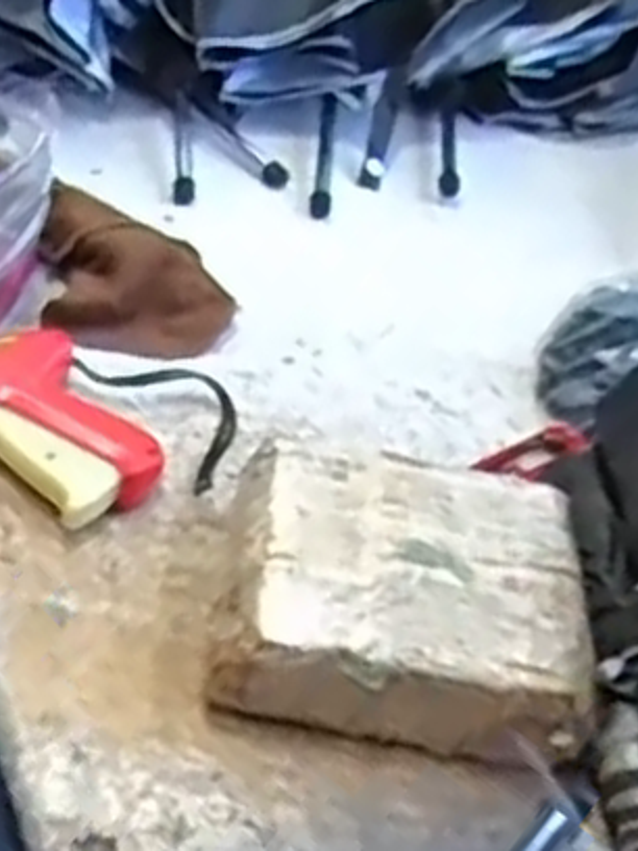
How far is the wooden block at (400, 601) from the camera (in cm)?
55.9
